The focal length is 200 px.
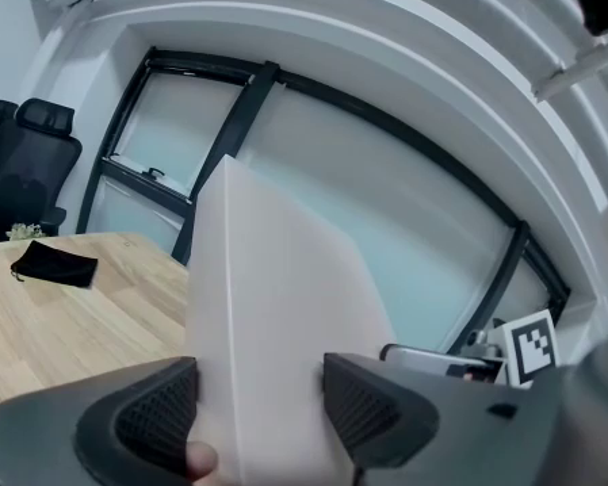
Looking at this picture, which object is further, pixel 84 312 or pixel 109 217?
pixel 109 217

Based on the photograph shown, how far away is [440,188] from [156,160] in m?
1.611

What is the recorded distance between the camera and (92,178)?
34.93 inches

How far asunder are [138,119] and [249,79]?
31.88 inches

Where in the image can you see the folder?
(283, 299)

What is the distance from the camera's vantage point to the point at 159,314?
1.265 feet

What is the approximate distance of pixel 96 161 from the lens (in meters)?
0.871

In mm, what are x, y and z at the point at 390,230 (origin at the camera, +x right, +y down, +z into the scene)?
(434, -62, 1022)

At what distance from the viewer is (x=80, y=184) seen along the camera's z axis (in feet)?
2.698

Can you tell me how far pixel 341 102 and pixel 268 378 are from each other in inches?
45.48

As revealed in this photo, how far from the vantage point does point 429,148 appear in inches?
37.40

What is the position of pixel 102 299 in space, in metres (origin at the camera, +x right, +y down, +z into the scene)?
(-0.436, 0.125, 0.301)

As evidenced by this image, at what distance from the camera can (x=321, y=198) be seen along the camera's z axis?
101.1 centimetres

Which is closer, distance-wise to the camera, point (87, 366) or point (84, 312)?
point (87, 366)

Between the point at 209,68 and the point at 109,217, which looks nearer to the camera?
the point at 209,68

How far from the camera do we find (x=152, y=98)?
94.3cm

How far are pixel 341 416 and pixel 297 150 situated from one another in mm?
1066

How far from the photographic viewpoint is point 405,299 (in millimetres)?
1050
